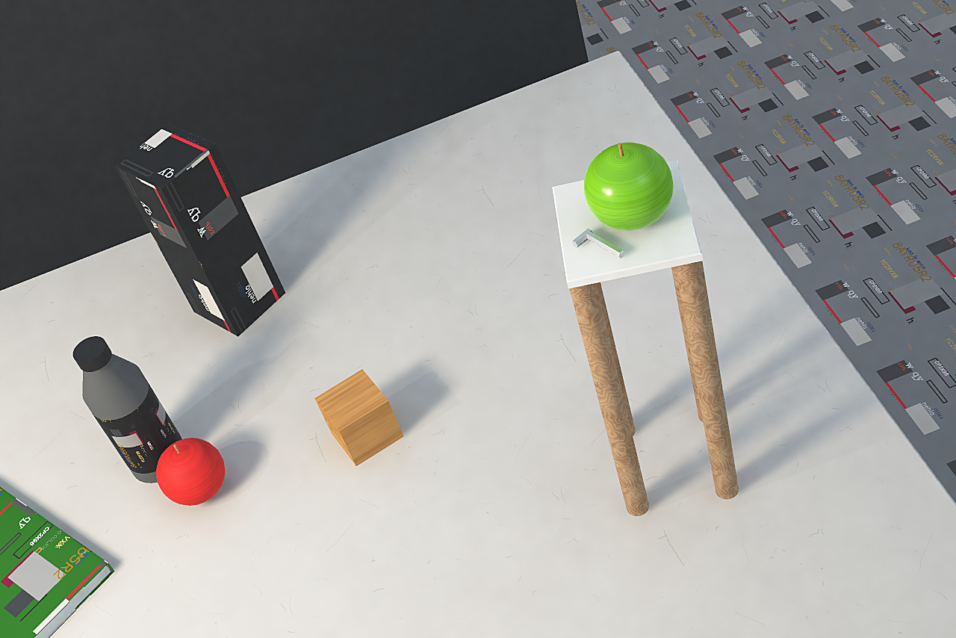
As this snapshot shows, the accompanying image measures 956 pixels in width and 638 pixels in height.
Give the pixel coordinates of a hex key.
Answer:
[597, 241]

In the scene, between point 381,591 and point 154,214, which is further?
point 154,214

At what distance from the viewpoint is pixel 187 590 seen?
3.893 feet

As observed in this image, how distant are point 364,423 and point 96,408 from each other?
234 millimetres

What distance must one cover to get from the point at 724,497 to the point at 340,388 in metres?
0.35

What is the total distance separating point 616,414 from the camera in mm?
1040

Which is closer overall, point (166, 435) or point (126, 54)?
point (166, 435)

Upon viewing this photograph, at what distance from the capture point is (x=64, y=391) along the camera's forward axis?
1.40 metres

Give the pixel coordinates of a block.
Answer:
(359,417)

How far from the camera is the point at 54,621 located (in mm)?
1187

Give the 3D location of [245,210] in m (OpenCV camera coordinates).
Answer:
(-0.225, -0.105, 1.338)

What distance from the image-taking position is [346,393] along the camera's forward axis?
1.23 meters

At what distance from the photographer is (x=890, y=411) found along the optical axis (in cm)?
205.2

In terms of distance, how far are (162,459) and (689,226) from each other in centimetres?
54.3

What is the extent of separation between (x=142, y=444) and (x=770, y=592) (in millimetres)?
567

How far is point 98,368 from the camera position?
3.901 ft

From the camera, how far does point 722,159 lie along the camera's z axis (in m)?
2.52

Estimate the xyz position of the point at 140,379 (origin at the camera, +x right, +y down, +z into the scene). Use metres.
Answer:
(-0.299, 0.053, 1.219)

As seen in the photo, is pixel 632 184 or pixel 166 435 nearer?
pixel 632 184
